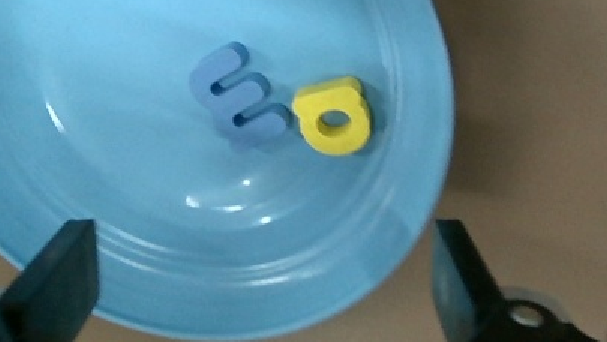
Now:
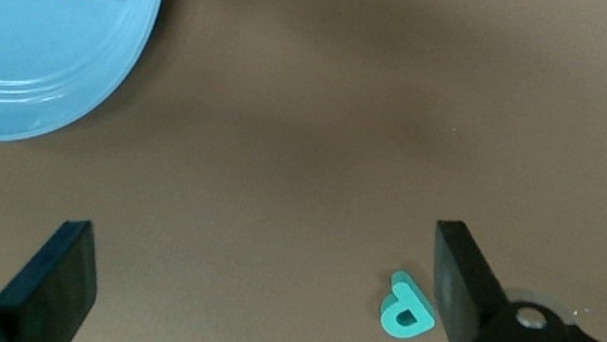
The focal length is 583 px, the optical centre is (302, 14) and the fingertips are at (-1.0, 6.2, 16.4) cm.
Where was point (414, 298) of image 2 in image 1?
out of view
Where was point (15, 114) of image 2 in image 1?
[253, 303]
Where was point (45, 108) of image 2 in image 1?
[290, 295]
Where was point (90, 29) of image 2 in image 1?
[335, 195]
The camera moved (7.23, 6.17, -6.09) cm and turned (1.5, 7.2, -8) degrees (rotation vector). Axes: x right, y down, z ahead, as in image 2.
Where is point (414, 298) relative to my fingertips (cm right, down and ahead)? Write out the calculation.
Same point in image 1: out of view, so can't triangulate
Depth ≈ 28.7 cm
Right of the camera = (x - centre x) · depth / focal length = (414 - 302) · 28.7 / 583 = 5.5 cm
Down from the camera = (y - centre y) · depth / focal length = (298 - 14) · 28.7 / 583 = 14.0 cm
From the fingertips = (right, down, depth) - fingertips = (5.5, 14.0, 28.7) - (-1.0, 6.2, 16.4) = (6.5, 7.8, 12.3) cm
If I closed now, would that point be between the fingertips? no
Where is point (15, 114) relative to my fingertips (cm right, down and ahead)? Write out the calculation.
Same point in image 1: (253, 303)
Lens distortion: small
Without the rotation = (253, 303) rotated by (-1.5, -7.2, 8) degrees = (134, 314)
Shift in y = 314 - 114 = 200 px
Pixels from centre = 314 - 14 = 300 px
Depth = (focal length · move down - pixels from centre · move ahead) / shift = (583 · 6.17 - 300 · (-6.09)) / 200 = (3597.11 - (-1827)) / 200 = 5424.11 / 200 = 27.1 cm
Right of the camera ≈ -13.5 cm
Down from the camera ≈ 4.7 cm
From the fingertips = (right, down, depth) - fingertips = (-13.5, 4.7, 27.1) - (-1.0, 6.2, 16.4) = (-12.5, -1.5, 10.7) cm
If I closed now, would that point be between the fingertips? no
